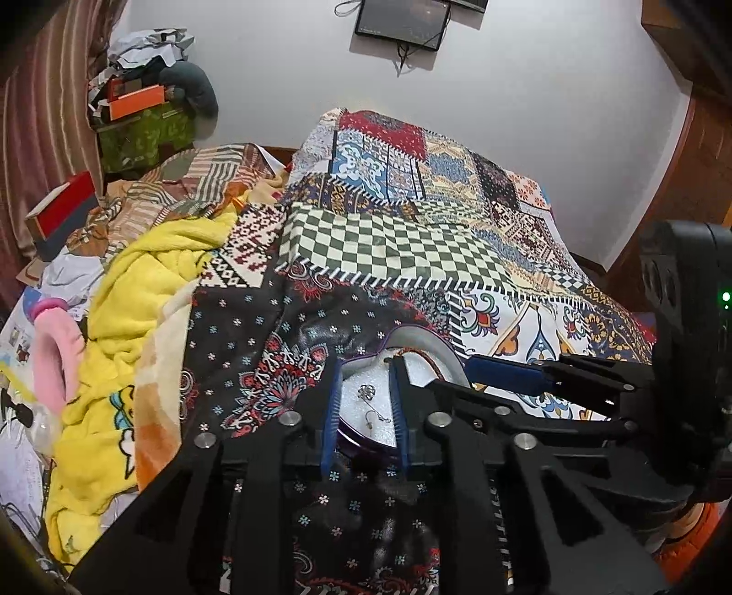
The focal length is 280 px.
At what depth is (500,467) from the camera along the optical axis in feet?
0.203

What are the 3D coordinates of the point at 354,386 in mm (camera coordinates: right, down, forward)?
(-8, 56, 167)

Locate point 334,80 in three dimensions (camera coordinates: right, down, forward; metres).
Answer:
(-0.163, -1.059, 1.090)

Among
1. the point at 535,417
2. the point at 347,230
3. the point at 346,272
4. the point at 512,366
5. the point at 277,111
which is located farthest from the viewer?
the point at 277,111

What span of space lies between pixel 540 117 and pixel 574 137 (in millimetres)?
280

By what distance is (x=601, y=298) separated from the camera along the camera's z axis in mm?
330

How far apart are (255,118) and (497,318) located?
5.101ft

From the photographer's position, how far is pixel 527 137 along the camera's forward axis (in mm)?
1210

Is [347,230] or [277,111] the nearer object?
[347,230]

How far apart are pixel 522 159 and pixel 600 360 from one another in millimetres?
1620

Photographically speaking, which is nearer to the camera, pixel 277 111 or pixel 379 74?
pixel 379 74

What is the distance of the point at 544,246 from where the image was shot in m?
0.602

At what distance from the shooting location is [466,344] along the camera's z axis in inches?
9.57

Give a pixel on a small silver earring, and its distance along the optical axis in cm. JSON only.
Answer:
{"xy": [366, 392], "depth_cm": 16.6}

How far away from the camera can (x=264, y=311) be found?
21.5 cm

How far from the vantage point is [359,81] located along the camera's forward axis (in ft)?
3.590

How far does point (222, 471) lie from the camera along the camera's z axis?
0.058 m

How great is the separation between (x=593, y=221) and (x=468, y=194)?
1.720m

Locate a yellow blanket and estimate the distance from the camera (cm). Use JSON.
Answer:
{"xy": [137, 293], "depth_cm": 24.7}
